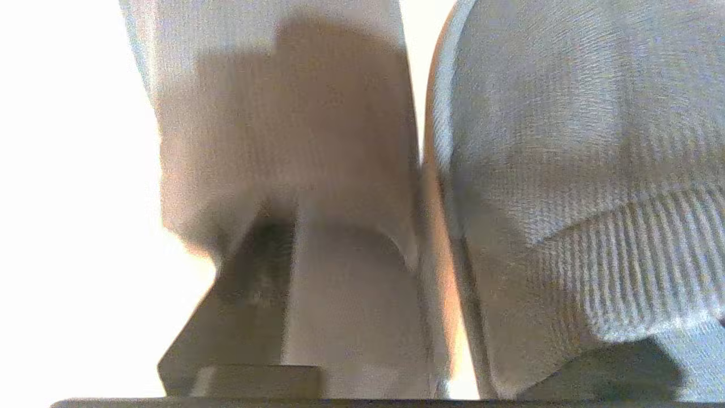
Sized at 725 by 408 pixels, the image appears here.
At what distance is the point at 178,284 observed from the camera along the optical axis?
151 millimetres

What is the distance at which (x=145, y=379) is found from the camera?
158 millimetres

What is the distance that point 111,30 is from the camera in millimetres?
141
